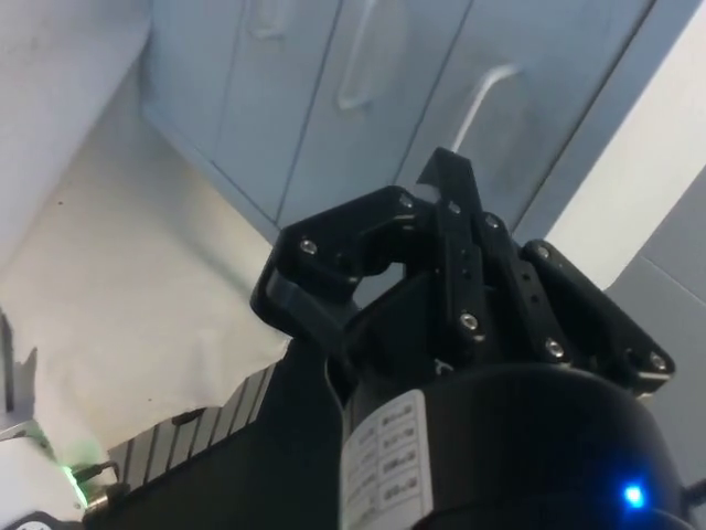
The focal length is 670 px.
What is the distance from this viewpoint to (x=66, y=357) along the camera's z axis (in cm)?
69.7

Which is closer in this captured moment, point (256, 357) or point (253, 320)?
point (253, 320)

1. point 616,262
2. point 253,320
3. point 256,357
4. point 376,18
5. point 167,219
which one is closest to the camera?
point 376,18

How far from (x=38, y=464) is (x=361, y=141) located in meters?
0.540

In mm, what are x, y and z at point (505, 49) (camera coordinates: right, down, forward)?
(69, -104, 309)

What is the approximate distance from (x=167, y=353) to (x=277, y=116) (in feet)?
1.575

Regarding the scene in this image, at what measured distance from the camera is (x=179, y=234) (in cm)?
68.9

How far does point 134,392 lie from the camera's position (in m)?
0.843

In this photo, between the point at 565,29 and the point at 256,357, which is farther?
the point at 256,357

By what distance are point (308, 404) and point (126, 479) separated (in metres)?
0.338

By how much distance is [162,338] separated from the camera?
0.803 metres

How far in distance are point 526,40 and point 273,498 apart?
0.976 metres

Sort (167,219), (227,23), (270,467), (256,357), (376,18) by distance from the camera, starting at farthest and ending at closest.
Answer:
(270,467) > (256,357) > (167,219) > (227,23) > (376,18)

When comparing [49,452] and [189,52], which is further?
[49,452]

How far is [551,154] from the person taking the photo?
30.7cm

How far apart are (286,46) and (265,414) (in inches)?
34.76

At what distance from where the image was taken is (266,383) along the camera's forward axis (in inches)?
44.56

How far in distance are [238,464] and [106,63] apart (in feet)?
2.687

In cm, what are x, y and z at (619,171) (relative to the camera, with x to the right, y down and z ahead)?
(12.9, -5.1, 32.9)

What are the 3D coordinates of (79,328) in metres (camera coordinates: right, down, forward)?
(-0.279, 0.052, 0.685)

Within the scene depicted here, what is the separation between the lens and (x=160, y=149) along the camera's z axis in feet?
1.938

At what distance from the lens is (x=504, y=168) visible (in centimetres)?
32.7

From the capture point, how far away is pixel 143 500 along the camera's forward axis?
1.052m
